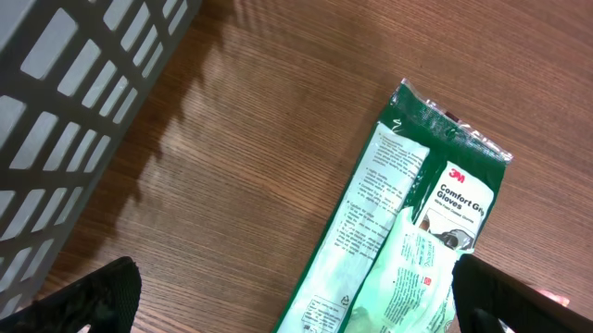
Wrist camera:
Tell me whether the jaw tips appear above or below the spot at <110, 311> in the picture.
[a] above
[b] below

a

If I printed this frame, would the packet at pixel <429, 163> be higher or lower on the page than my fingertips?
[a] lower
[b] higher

b

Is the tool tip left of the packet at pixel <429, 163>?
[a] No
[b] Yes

b

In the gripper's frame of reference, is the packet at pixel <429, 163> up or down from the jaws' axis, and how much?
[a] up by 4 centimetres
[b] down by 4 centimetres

b

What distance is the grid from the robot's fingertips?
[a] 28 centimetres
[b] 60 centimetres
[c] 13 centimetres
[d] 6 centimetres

c

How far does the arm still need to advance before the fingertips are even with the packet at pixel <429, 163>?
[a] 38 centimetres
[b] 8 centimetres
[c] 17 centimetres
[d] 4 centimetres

c

